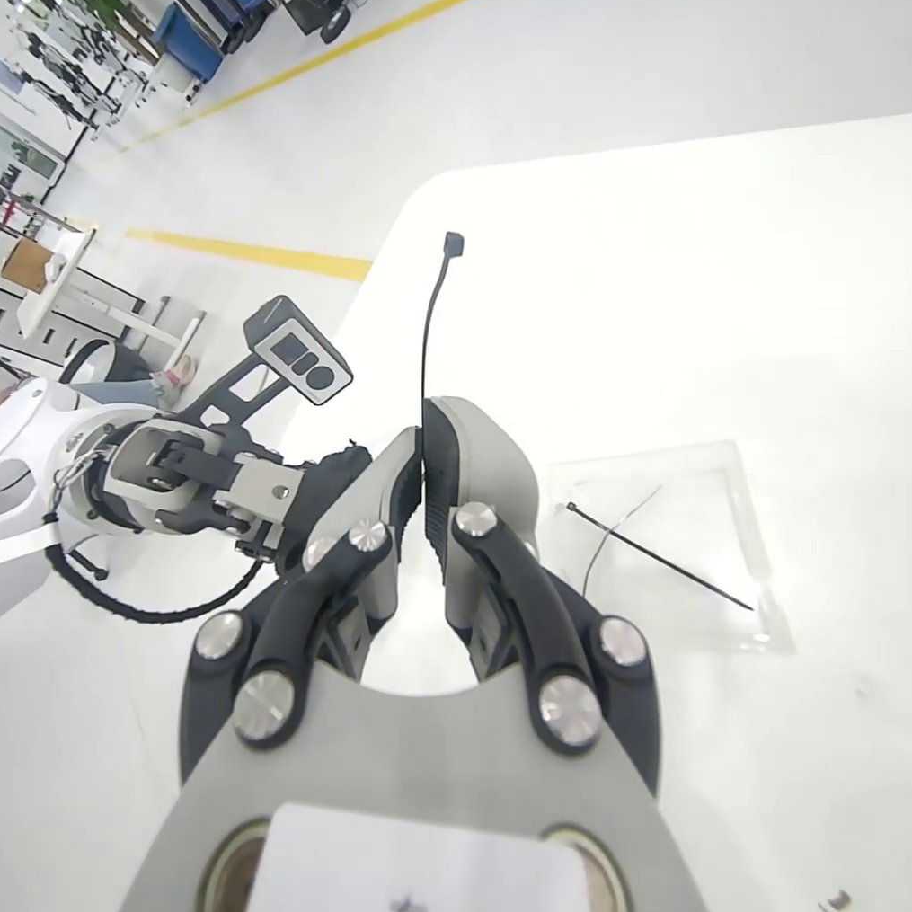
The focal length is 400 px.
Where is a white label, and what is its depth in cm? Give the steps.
Position in the image: (328, 870)
Opposite edges: (260, 866), (582, 866)
Apparent size = 582 - 260 = 322 px
Physical size: about 3.6 cm
Distance = focal length * physical size / apparent size = 400 * 3.6 / 322 = 4.5 cm
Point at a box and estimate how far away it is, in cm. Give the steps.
Position in the image: (29, 257)
Opposite edges: (20, 285), (39, 244)
Apparent size = sqrt((39 - 20)^2 + (285 - 244)^2) = 45 px
Physical size: about 23.5 cm
Distance = focal length * physical size / apparent size = 400 * 23.5 / 45 = 208.9 cm
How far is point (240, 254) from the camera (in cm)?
246.3
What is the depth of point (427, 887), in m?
0.044
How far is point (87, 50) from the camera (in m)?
4.253
